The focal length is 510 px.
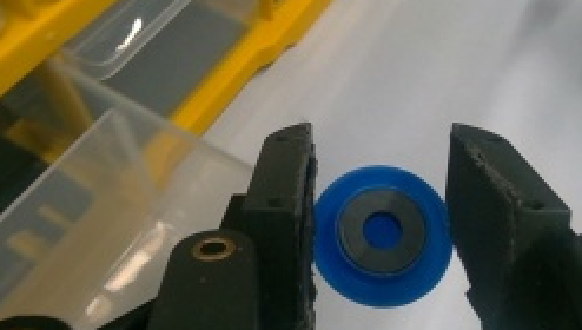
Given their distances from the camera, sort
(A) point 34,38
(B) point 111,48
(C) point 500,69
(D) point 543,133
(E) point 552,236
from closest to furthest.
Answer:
(E) point 552,236, (A) point 34,38, (B) point 111,48, (D) point 543,133, (C) point 500,69

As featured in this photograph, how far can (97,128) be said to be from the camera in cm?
15.6

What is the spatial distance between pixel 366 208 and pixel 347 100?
20.8 centimetres

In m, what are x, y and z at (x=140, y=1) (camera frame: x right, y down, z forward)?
(-0.053, -0.058, 0.183)

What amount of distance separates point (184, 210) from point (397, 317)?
0.107m

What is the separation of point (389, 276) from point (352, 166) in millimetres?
183

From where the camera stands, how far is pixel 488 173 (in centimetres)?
8.0

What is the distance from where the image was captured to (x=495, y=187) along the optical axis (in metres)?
0.077

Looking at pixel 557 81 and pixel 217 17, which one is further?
pixel 557 81

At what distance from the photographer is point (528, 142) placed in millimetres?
275

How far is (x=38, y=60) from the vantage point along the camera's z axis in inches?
6.24

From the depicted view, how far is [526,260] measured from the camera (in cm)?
7.2

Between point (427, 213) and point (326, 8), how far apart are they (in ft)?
0.858

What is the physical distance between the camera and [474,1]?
1.101ft

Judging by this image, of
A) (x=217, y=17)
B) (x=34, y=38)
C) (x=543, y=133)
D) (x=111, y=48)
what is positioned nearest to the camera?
(x=34, y=38)

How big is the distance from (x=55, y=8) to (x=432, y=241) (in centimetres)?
13.1

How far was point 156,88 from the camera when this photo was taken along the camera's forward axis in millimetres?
231

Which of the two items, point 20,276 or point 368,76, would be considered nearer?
point 20,276

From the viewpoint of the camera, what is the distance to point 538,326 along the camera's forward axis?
0.075 meters

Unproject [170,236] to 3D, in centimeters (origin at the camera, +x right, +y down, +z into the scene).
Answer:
(-5.4, 3.2, 24.1)

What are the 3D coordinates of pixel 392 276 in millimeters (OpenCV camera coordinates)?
(18, 19, 88)

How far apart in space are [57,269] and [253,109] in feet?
0.454
